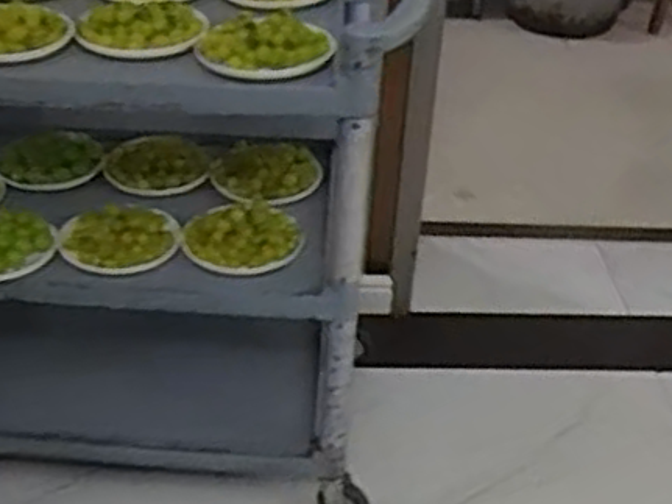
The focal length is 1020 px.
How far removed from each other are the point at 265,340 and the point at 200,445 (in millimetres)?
220

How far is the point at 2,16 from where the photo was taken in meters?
1.488

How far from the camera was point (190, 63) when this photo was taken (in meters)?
1.442

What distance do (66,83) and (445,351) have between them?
3.777 feet

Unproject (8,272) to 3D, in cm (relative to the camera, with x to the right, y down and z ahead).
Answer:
(-51.4, 3.2, 158.0)

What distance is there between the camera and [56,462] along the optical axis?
5.990 feet

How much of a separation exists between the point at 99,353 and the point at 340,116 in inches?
33.05

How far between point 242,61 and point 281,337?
0.590 meters

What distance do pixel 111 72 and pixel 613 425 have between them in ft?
4.124

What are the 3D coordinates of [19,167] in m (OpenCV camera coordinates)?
(-0.567, -0.151, 1.805)

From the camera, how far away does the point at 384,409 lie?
209.7 cm

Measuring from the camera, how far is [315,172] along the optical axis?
1.830 m

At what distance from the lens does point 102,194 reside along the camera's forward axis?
1.806m

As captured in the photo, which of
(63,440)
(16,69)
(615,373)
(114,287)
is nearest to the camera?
(16,69)

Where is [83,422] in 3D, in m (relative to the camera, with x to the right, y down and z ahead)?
(-0.456, 0.307, 1.826)

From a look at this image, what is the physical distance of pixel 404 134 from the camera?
2.168 meters

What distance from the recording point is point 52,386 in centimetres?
190.0

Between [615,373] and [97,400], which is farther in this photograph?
[615,373]

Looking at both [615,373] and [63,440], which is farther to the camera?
[615,373]

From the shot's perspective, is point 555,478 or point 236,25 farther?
point 555,478

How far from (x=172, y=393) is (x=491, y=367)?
74.4 cm

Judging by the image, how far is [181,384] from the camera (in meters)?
1.868

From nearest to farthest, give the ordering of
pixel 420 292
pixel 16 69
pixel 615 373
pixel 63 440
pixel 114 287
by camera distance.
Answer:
1. pixel 16 69
2. pixel 114 287
3. pixel 63 440
4. pixel 615 373
5. pixel 420 292
